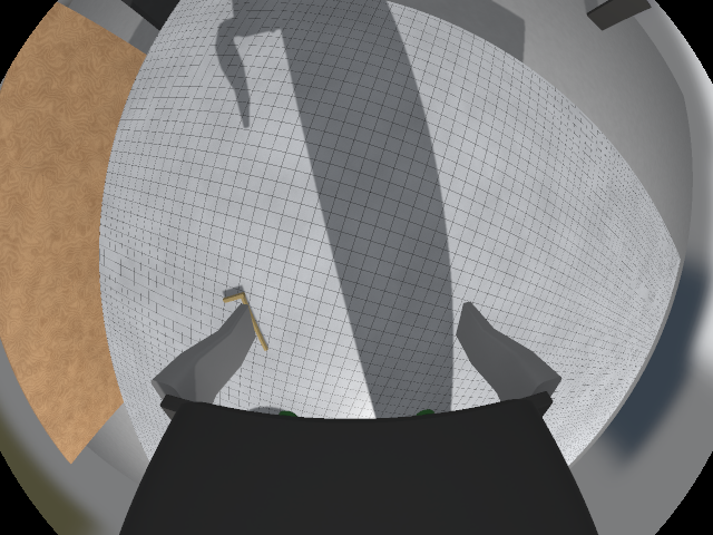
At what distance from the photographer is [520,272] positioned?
8.00 inches

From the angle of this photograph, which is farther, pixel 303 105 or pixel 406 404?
pixel 406 404

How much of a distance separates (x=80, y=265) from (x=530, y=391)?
657 millimetres

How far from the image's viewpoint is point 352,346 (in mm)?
212

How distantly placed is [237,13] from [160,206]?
0.673 feet

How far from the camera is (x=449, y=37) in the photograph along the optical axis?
5.80 inches

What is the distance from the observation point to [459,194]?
184 mm

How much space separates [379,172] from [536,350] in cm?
26.2

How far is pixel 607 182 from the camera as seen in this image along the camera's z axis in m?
0.182

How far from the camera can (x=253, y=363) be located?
21.4 centimetres

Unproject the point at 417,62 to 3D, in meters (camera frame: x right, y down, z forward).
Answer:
(0.051, -0.171, 0.155)

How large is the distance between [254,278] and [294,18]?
0.788 feet

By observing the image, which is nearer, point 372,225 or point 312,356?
point 372,225

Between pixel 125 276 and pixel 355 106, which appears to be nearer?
pixel 355 106

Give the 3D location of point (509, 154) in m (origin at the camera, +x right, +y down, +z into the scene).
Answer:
(0.136, -0.100, 0.176)

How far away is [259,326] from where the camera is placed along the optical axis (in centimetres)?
20.5

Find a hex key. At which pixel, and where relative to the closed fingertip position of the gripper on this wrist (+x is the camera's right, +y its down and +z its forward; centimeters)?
[244,301], offset (-9.4, 0.2, 7.7)

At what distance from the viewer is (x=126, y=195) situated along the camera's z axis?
16.8cm
